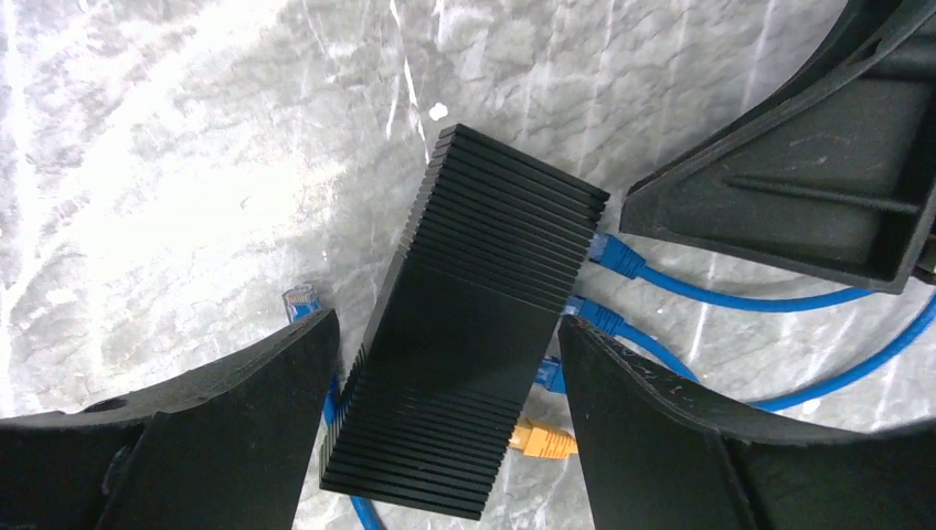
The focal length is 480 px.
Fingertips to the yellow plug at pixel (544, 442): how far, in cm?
8.7 centimeters
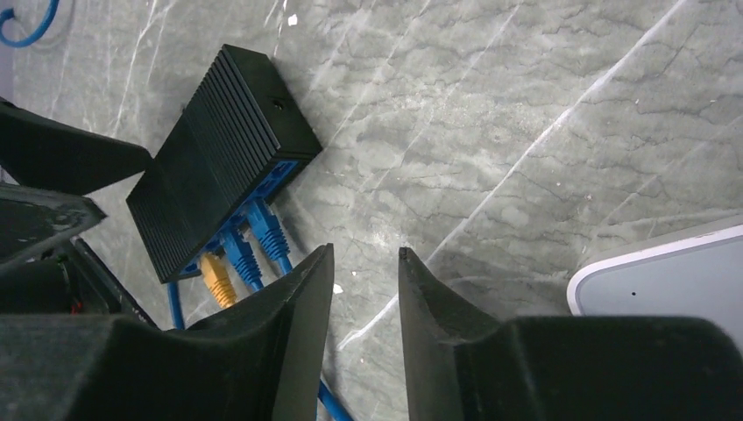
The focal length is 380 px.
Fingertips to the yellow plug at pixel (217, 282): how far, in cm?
11.9 centimeters
